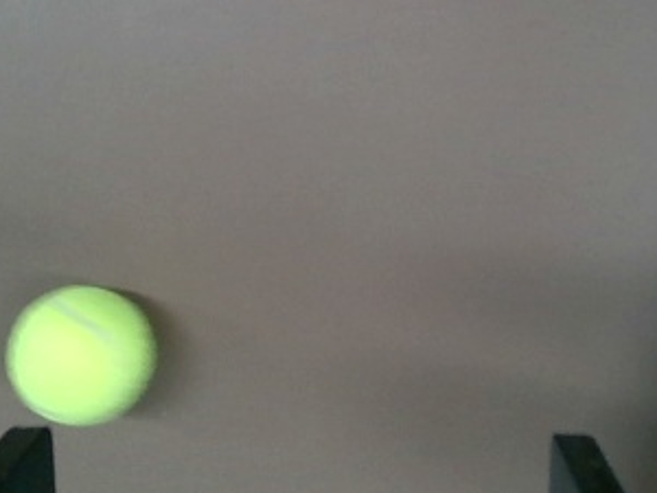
**Looking at the picture, what's the actual width of the small fuzzy yellow-green tennis ball? Report lengths in centimeters.**
I'd estimate 7.3 centimetres.

**Quick one: depth of the small fuzzy yellow-green tennis ball? Report lengths in centimeters.**
The depth is 41.9 centimetres.

